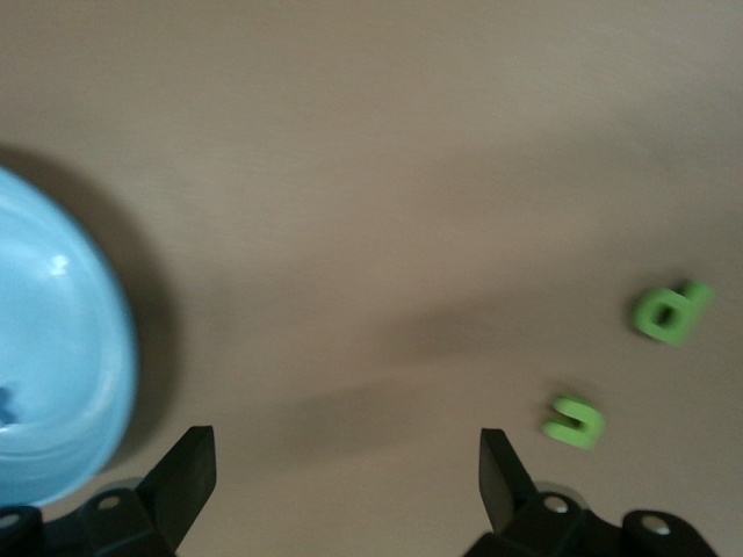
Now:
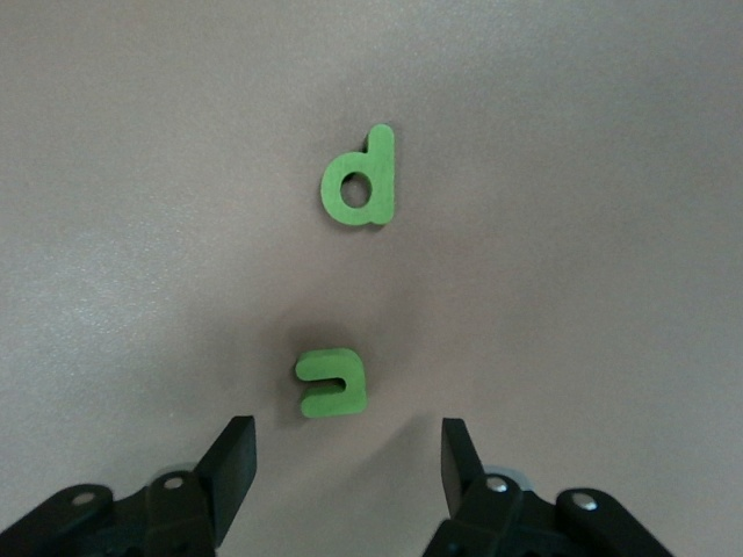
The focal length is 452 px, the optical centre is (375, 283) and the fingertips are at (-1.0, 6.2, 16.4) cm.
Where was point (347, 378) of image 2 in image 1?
[585, 424]
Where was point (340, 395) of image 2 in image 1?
[573, 431]
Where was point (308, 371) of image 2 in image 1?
[563, 407]
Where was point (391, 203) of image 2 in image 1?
[685, 334]
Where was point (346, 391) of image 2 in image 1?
[579, 431]
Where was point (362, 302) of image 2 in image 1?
[625, 384]
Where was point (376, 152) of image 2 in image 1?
[695, 302]
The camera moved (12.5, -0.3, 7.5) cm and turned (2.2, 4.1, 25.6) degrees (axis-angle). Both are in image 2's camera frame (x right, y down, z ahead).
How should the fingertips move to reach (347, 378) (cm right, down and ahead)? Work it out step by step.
Same point in image 1: (585, 424)
Lens distortion: small
Corrected for the turn = (585, 424) rotated by (-2.2, -4.1, -25.6) degrees = (592, 342)
Parallax in x = 592 − 347 = 245 px
Pixels from centre = 592 − 375 = 217 px
Depth = (focal length × move right − pixels from centre × move ahead) ÷ parallax = (452 × 12.5 − 217 × 7.5) ÷ 245 = (5650 − 1627.5) ÷ 245 = 4022.5 ÷ 245 = 16.4 cm
Right of the camera = (x − centre x) × depth ÷ focal length = (347 − 375) × 16.4 ÷ 452 = -1.0 cm
Down from the camera = (y − centre y) × depth ÷ focal length = (378 − 283) × 16.4 ÷ 452 = 3.4 cm
From the fingertips = (right, down, depth) − fingertips = (-1.0, 3.4, 16.4) − (-1.0, 6.2, 16.4) = (0.0, -2.8, 0.0) cm
Between the fingers? no
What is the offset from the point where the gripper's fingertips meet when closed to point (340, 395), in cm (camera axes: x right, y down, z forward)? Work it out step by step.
Same point in image 1: (573, 431)
Lens distortion: small
Corrected for the turn = (573, 431) rotated by (-2.2, -4.1, -25.6) degrees = (585, 353)
Parallax in x = 585 − 340 = 245 px
Pixels from centre = 585 − 375 = 210 px
Depth = (focal length × move right − pixels from centre × move ahead) ÷ parallax = (452 × 12.5 − 210 × 7.5) ÷ 245 = (5650 − 1575) ÷ 245 = 4075 ÷ 245 = 16.6 cm
Right of the camera = (x − centre x) × depth ÷ focal length = (340 − 375) × 16.6 ÷ 452 = -1.3 cm
Down from the camera = (y − centre y) × depth ÷ focal length = (395 − 283) × 16.6 ÷ 452 = 4.1 cm
From the fingertips = (right, down, depth) − fingertips = (-1.3, 4.1, 16.6) − (-1.0, 6.2, 16.4) = (-0.3, -2.1, 0.2) cm
Between the fingers? no
